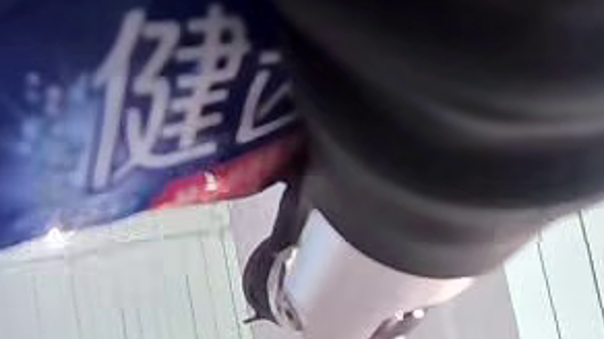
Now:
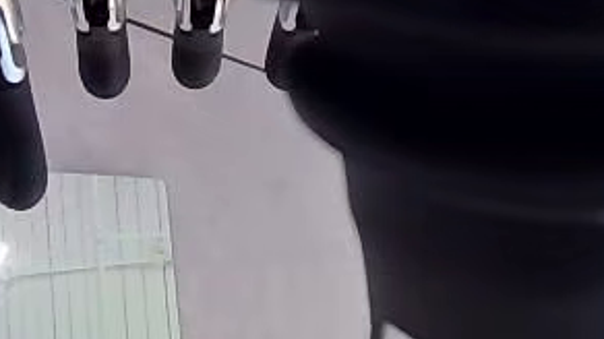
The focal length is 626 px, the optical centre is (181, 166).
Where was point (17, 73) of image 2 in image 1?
moved
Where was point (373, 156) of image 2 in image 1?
on the gripper
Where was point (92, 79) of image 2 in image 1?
moved
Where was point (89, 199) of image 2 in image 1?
hidden
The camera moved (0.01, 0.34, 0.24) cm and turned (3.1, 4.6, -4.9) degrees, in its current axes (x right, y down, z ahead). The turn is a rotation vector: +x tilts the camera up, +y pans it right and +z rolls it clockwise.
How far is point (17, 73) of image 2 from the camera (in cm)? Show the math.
In image 1: it moved, so can't triangulate
Depth ≈ 12.9 cm
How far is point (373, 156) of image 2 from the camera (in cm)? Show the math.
In image 1: it moves with the camera, so can't triangulate
Depth ≈ 6.7 cm
